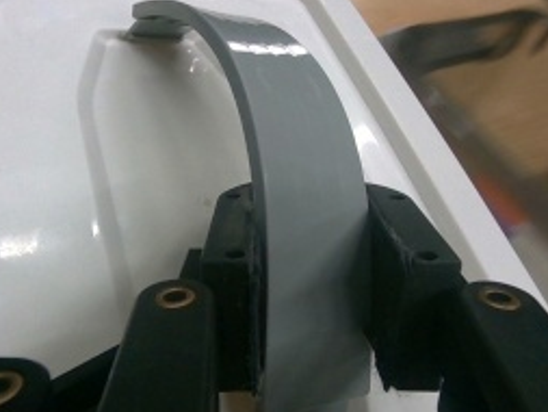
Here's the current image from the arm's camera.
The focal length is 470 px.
How far from the camera would you say the point at [533, 22] is?
22.5 inches
Depth estimate for the point at [358, 326], please.
3.5 inches
The point at [98, 380] or the point at [321, 113], farther from camera?
the point at [321, 113]
Find the depth of the point at [29, 389].
2.2 inches
For this image, determine the depth of the point at [328, 324].
3.4 inches
In this picture, how far from the camera is the point at [542, 391]?
2.2 inches
